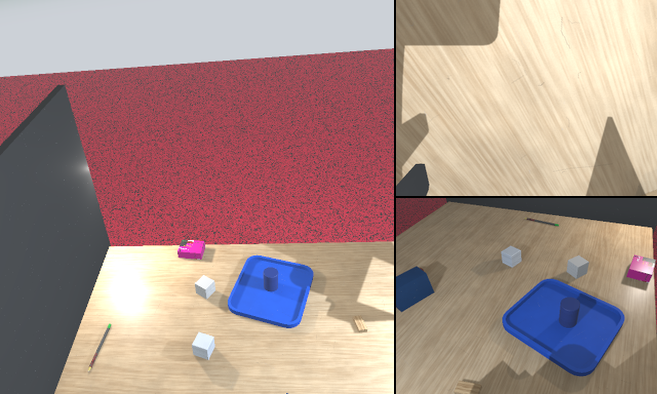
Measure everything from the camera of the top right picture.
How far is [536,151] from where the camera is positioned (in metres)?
0.265

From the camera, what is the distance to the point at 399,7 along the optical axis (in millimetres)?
195

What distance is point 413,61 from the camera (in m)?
0.216

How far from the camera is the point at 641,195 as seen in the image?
29.7 cm

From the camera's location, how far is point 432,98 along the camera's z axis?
0.766 ft

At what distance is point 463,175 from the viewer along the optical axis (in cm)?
28.3

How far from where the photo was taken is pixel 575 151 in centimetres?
26.4

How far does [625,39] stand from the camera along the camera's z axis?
20.4 cm

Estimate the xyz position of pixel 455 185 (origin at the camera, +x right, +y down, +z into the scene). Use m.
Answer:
(-0.068, 0.084, 0.291)

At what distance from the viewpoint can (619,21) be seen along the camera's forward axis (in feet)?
0.647
